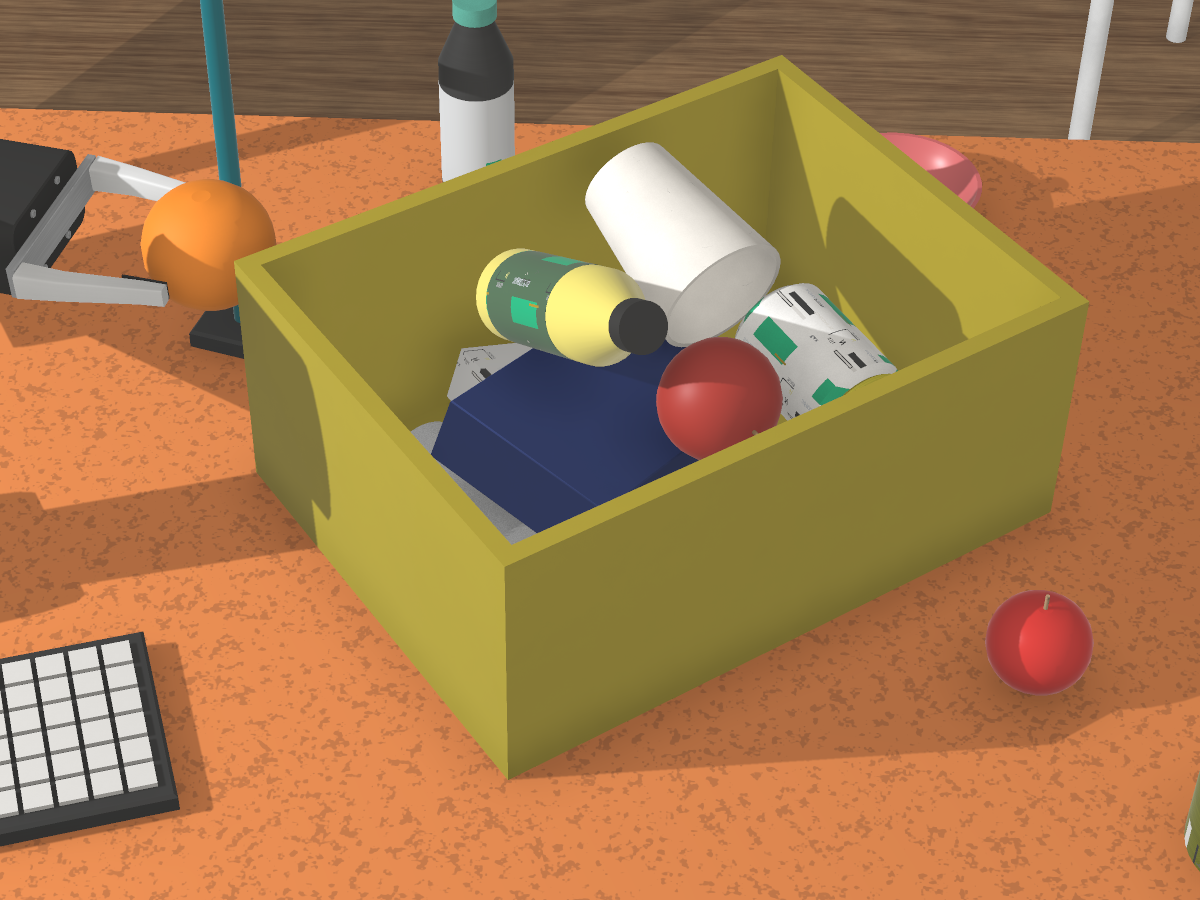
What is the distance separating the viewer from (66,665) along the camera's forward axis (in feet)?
4.85

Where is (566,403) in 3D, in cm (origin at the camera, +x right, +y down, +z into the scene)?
(-2.0, -2.7, 149.3)

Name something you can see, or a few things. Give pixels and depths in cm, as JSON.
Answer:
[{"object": "bottle", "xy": [475, 91], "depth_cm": 174.9}]

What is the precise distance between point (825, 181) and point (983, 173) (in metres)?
0.24

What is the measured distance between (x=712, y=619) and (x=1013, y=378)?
0.23 meters

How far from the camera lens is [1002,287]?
1.54 meters

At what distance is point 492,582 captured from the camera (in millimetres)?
1346

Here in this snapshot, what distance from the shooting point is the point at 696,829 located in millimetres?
1415

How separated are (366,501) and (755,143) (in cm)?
39.9

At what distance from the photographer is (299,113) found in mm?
3482

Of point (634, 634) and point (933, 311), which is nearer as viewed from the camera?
point (634, 634)

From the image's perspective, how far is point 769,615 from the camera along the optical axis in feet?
4.89

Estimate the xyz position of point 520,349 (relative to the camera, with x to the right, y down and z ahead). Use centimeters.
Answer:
(-5.1, -6.4, 163.1)

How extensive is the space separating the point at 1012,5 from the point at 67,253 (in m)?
2.21

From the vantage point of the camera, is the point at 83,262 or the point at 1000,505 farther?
the point at 83,262

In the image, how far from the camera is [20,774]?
1416mm

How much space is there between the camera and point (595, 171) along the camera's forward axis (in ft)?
5.31

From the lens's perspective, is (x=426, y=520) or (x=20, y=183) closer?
(x=426, y=520)
